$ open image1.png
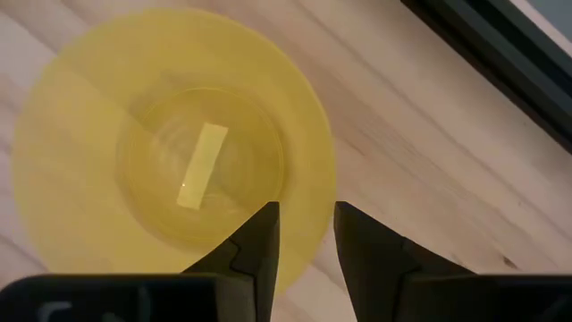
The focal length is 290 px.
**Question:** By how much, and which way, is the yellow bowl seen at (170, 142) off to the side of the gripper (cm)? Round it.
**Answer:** 7cm to the left.

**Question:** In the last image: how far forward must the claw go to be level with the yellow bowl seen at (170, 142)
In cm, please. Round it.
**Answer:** 5cm.

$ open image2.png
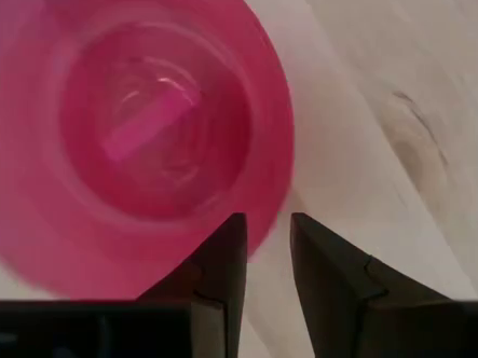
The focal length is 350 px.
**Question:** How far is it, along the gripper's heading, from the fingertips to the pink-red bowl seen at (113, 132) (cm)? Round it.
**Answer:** 5cm.

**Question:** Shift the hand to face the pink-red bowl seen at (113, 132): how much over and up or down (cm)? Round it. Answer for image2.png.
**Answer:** 7cm to the left; 2cm up.

